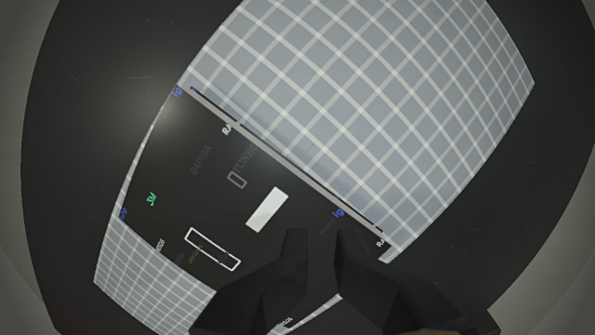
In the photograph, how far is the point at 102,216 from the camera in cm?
18.5

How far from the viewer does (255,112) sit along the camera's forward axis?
156 mm

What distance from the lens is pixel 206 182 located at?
0.15 m

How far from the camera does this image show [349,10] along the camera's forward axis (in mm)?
134

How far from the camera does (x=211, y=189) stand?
14.7 cm

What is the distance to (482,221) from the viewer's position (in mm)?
179

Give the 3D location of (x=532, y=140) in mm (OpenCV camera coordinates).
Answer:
(248, -28, 154)

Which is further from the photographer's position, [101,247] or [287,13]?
[101,247]

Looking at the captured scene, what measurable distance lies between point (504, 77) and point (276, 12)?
204mm

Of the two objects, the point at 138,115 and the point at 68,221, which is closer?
the point at 138,115

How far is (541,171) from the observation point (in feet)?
0.53

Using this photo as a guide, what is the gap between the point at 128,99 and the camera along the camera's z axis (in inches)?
6.01

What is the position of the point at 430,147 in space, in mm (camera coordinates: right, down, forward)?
(104, -16, 160)

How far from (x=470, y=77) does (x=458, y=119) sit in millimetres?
38

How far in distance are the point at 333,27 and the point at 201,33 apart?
0.10m

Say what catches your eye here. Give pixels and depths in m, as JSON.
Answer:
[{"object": "book", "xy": [233, 202], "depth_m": 0.149}]

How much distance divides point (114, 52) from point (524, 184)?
428 mm
